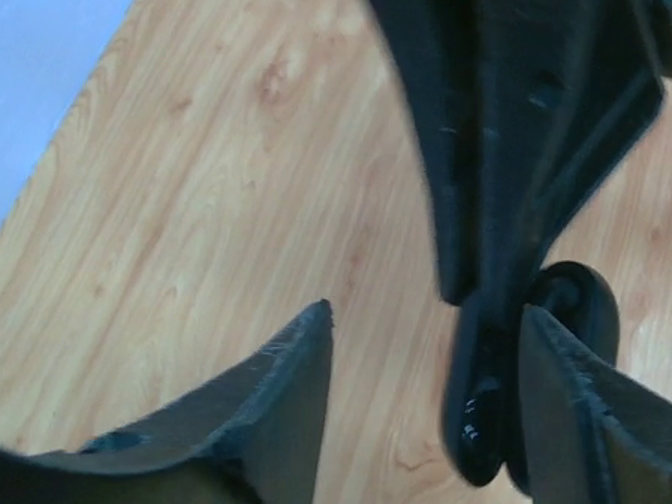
Say how far the point at 338,376 is from the point at 364,35. Use metres. -> 0.260 m
Say how far the point at 130,243 is from the point at 341,11. Use metres. -> 0.236 m
Say how far the point at 243,160 is from the point at 463,260. Use metres. -> 0.328 m
If you measured from the camera, would the point at 130,243 or the point at 193,431 be closer? -> the point at 193,431
Guess how far the point at 463,260 is from the lens. Use metres. -> 0.172 m
i need the depth for the point at 338,376
Use metres. -> 0.403 m
Range to the point at 364,35, in metres? -> 0.495 m
What is the distance between the camera and the point at 341,11, in metres? -> 0.509 m
